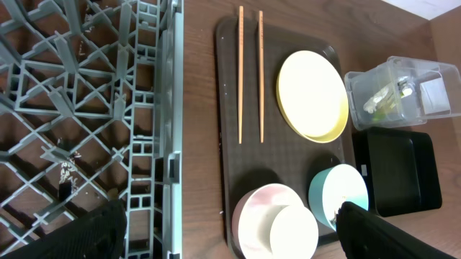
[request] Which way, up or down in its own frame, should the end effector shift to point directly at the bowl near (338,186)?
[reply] down
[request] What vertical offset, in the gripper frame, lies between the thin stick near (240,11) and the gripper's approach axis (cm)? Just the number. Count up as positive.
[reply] +7.9
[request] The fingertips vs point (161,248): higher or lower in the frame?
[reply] higher
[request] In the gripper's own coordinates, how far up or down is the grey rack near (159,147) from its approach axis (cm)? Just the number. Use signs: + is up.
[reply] -7.1
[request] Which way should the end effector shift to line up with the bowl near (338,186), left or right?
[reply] right
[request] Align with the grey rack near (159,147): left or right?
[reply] left
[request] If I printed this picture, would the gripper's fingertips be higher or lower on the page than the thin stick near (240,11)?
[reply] lower
